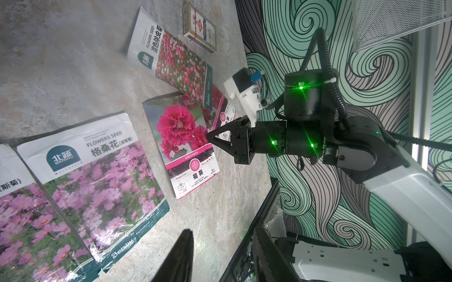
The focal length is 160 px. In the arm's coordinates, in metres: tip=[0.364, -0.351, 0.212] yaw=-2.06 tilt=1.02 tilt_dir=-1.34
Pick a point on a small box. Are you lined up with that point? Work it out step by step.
Small box: at (200, 30)
Spot straight below the gripper: (112, 195)
Offset right in the picture ~ 0.135 m
Offset up in the picture ~ 0.313 m
Picture right, in the arm's axes = (cos(yaw), sin(yaw)) = (cos(-2.06), sin(-2.06)) = (-0.470, -0.883)
Picture up, in the arm's axes = (-sin(yaw), cos(yaw)) = (0.883, -0.470)
Move = offset right * picture right + offset up * picture up = 0.135 * (-0.470, -0.883) + 0.313 * (0.883, -0.470) = (0.213, -0.266) m
New position = tip + move = (0.364, -0.351) + (0.213, -0.266) = (0.577, -0.617) m
Distance to move = sqrt(0.213**2 + (-0.266)**2) = 0.341 m
Lined up (within 0.02 m)? 0.341 >= 0.02, so no
